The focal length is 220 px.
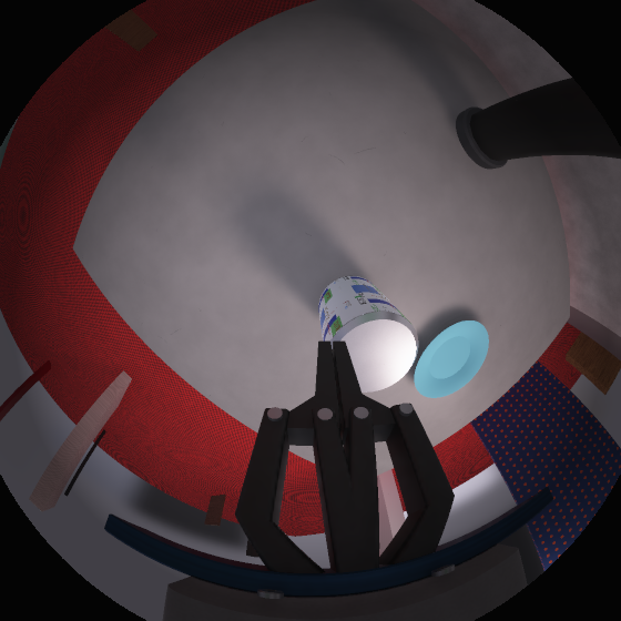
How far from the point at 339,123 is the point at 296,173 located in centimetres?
7.8

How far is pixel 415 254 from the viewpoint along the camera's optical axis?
23.1cm

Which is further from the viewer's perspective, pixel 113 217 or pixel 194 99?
pixel 113 217

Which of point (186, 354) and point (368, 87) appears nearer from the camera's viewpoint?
point (368, 87)

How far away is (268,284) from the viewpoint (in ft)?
0.80

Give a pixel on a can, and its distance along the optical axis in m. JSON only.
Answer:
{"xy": [368, 332], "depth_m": 0.144}

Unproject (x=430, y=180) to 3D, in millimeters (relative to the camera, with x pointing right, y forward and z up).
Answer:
(140, 196, 152)

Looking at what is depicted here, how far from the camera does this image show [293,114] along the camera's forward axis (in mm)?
168

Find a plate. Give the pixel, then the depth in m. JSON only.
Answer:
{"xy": [451, 359], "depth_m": 0.288}

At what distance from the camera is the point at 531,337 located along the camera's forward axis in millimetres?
289

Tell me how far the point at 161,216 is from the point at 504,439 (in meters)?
1.51

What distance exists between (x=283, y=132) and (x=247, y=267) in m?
0.16

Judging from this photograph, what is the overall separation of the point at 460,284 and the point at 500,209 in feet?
0.44

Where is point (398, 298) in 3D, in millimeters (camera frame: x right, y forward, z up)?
(108, 252, 14)

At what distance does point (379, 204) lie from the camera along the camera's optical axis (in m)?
0.21

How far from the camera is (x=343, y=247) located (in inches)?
9.00

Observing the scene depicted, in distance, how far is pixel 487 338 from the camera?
262 millimetres

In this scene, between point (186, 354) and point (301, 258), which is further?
point (186, 354)

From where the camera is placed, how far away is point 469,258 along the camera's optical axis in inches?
9.11
